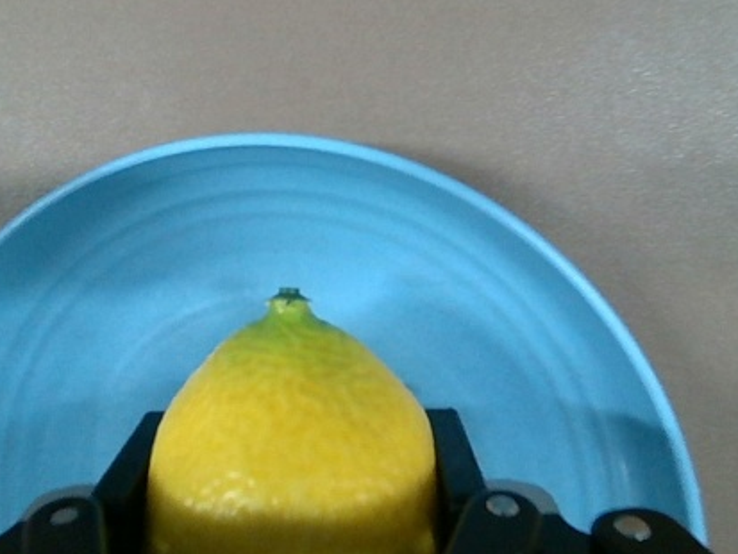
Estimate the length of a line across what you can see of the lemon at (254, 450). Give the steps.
Physical size ≈ 4.9 cm
Edge pixels: (152, 450), (433, 450)
Size in the image = 433 - 152 = 281 px
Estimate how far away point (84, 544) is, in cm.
10.2
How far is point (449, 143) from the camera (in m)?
0.174
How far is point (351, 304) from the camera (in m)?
0.168
